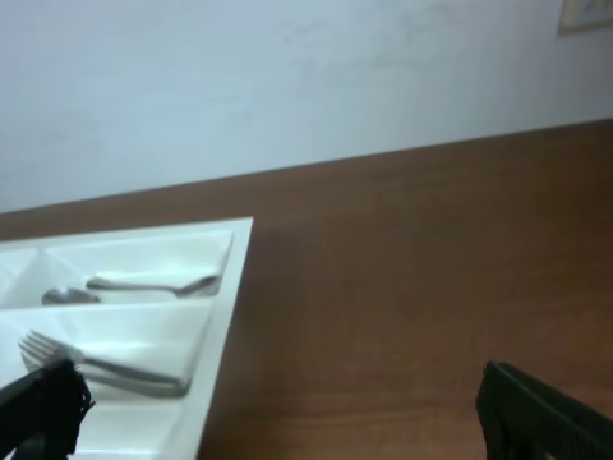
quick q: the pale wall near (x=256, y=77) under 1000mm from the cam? Yes.
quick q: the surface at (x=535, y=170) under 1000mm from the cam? Yes.
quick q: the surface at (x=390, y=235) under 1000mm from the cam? Yes.
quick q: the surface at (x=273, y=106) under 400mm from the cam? No.
